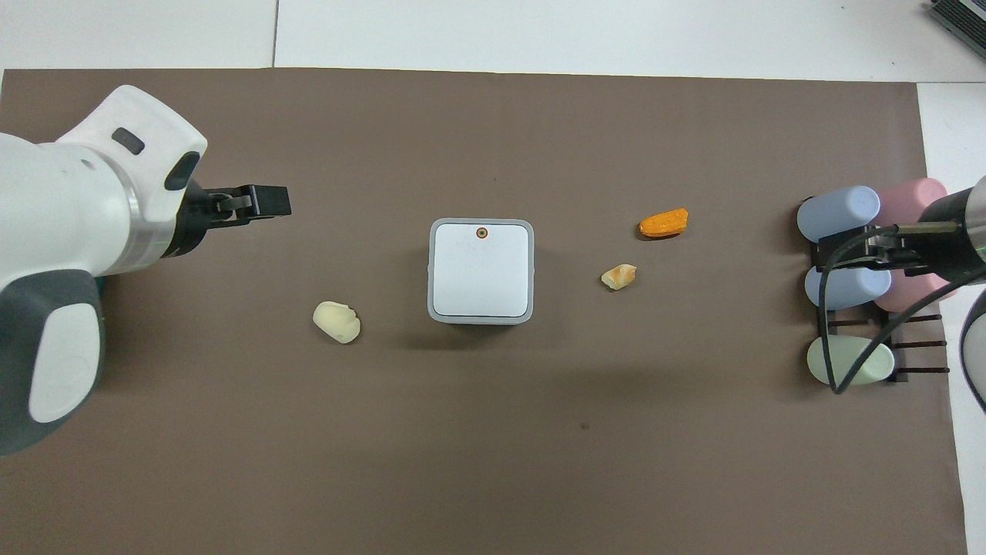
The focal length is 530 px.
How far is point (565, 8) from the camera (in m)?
0.959
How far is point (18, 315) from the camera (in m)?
0.274
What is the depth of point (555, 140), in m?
0.921
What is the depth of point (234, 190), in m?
0.488
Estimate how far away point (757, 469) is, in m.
0.847
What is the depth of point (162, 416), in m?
0.835
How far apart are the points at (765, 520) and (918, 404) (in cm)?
31.8
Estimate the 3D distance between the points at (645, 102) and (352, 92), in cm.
51.6
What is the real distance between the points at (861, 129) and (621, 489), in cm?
74.9
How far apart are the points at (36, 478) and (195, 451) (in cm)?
24.7
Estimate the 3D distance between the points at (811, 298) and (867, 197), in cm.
17.6
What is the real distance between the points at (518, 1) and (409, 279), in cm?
54.4
